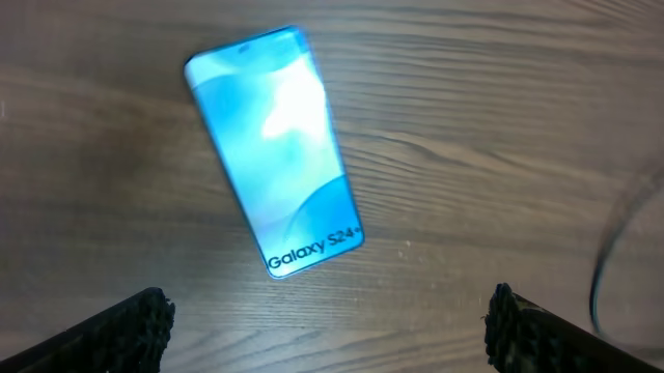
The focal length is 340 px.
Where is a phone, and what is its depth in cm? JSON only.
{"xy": [254, 82], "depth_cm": 20.8}
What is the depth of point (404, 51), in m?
0.237
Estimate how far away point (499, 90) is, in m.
0.263
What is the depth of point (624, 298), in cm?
35.7
